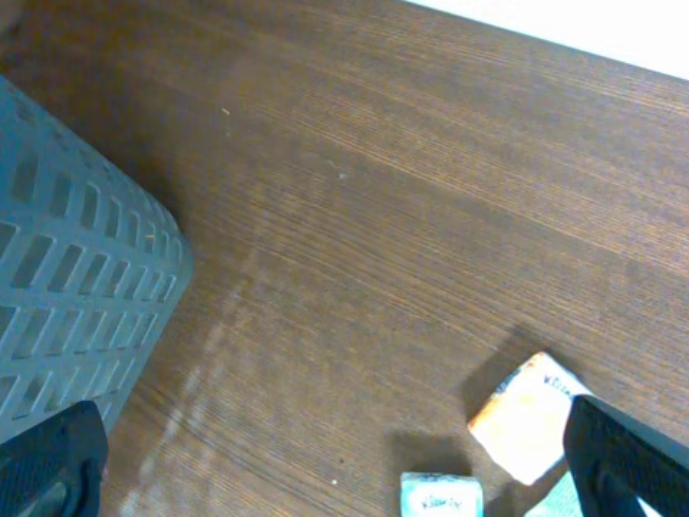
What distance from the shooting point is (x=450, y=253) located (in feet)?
1.216

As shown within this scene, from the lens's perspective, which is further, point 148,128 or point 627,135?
point 148,128

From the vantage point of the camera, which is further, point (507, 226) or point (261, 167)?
point (261, 167)

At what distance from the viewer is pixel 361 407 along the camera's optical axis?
0.358m

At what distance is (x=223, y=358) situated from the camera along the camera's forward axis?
38.2 cm

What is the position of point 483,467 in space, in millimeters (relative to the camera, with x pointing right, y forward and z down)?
(100, 337, 151)

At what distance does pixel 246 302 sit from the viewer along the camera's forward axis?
1.275ft

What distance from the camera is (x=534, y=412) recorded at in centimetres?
31.4

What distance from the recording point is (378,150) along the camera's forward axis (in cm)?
39.7

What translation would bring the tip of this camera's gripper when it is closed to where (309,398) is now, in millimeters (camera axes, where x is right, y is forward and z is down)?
(-25, 270, 76)

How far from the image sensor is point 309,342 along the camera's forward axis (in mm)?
374

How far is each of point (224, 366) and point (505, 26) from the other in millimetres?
373

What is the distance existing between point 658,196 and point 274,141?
311 millimetres

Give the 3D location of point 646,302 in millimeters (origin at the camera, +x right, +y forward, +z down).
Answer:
(221, 342, 32)

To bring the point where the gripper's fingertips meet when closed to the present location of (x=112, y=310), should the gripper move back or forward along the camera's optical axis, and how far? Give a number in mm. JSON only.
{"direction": "forward", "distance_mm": 179}

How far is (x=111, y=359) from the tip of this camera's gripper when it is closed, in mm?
261

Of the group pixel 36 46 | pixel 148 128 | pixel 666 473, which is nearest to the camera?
pixel 666 473

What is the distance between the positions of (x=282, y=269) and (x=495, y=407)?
0.638 ft

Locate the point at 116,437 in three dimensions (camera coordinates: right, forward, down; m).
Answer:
(-0.190, 0.383, 0.149)

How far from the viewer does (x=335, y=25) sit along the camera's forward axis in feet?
1.404

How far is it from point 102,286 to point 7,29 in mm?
424

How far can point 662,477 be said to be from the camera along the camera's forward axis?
6.9cm

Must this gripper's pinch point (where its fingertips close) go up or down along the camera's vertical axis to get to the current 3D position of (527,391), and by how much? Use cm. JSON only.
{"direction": "down", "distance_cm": 5.7}

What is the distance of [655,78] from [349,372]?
0.338m

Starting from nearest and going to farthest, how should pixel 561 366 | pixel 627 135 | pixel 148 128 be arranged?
pixel 561 366
pixel 627 135
pixel 148 128

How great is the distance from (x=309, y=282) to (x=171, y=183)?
0.161 metres

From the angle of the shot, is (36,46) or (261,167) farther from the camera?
(36,46)
